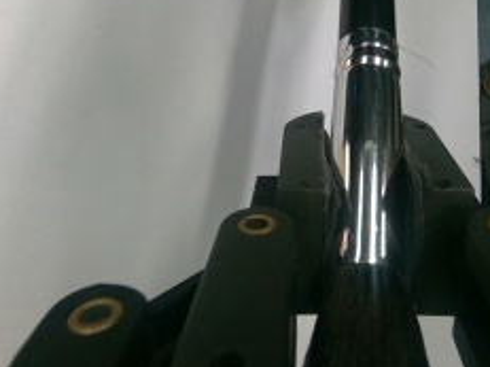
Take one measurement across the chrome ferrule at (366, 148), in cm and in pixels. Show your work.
Real size: about 4.7 cm
Edge pixels: (366, 28), (366, 261)
Size in pixels = 261 - 28 = 233 px
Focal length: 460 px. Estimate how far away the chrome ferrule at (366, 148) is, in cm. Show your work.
Depth = focal length * real size / size in pixels = 460 * 4.7 / 233 = 9.3 cm
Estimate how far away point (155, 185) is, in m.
0.164
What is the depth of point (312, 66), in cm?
18.3
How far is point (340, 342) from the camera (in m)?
0.067
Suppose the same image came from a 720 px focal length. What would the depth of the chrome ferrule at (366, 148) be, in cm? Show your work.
Depth = focal length * real size / size in pixels = 720 * 4.7 / 233 = 14.5 cm
